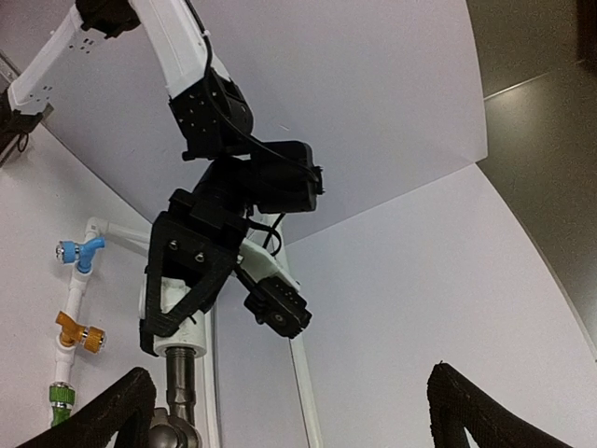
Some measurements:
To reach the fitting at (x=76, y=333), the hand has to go left.
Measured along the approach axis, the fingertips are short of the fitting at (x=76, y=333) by 0.208 meters.
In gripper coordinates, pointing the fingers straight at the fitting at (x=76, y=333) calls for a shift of 0.317 meters left and 0.224 meters down.
